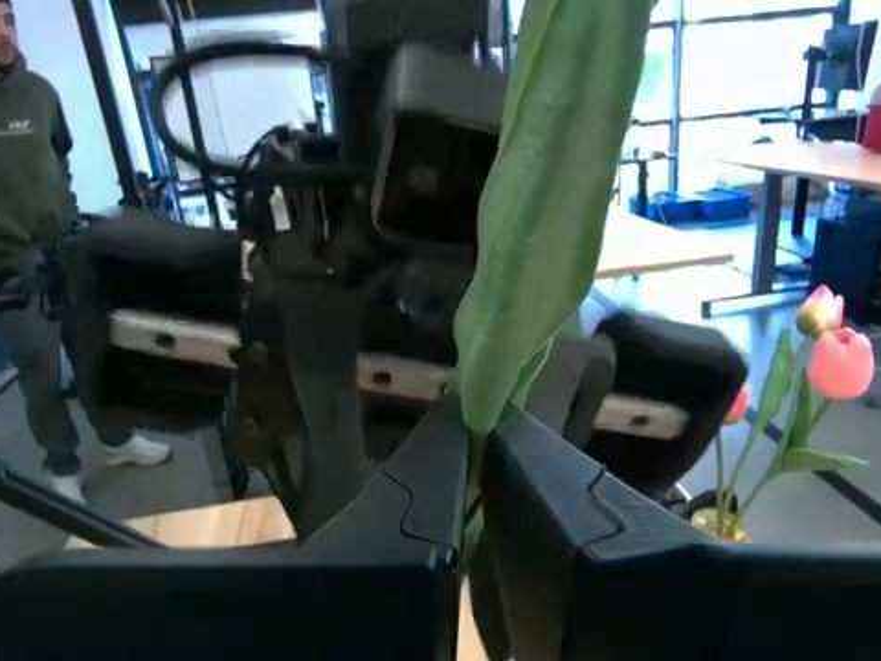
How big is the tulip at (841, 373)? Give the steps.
Physical span ≈ 4.3 cm
Endpoints: (841, 329), (841, 399)
Apparent span = 399 - 329 = 70 px
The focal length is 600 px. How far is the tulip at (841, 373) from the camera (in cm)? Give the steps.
Distance from the camera = focal length * physical span / apparent span = 600 * 4.3 / 70 = 36.9 cm
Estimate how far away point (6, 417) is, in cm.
281.5
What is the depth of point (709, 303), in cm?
341.3
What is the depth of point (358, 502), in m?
0.067
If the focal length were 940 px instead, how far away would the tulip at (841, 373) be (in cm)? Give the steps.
Distance from the camera = focal length * physical span / apparent span = 940 * 4.3 / 70 = 57.7 cm
